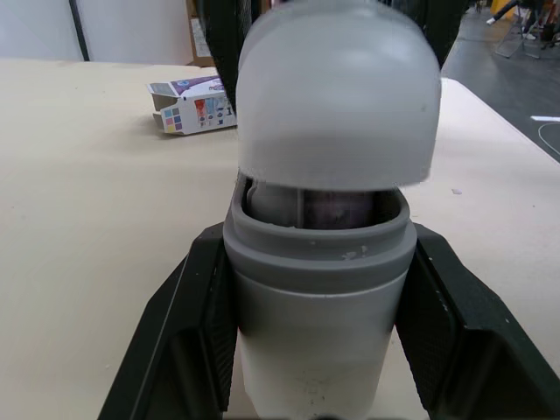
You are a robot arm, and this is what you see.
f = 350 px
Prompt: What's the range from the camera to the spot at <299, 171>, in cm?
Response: 6.0 centimetres.

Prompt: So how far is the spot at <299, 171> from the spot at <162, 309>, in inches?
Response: That's roughly 1.4 inches.

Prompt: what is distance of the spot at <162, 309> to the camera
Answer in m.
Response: Around 0.062 metres.

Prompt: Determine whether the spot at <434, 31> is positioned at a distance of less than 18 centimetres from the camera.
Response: Yes

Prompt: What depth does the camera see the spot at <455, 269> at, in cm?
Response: Depth: 6.8 centimetres.

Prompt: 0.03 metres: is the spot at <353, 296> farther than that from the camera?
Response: Yes

